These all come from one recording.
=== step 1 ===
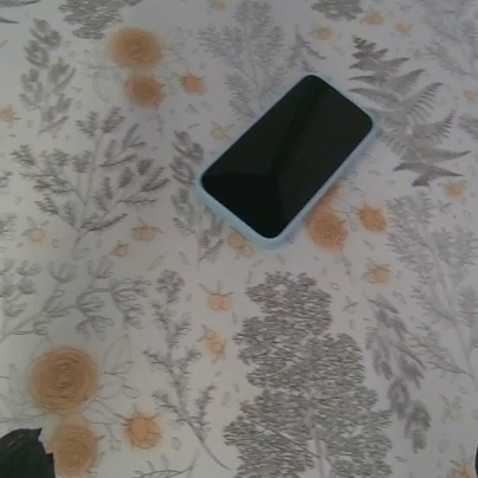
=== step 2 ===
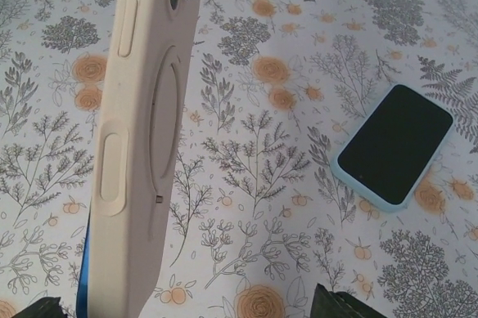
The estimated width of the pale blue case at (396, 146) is 7.6 centimeters.
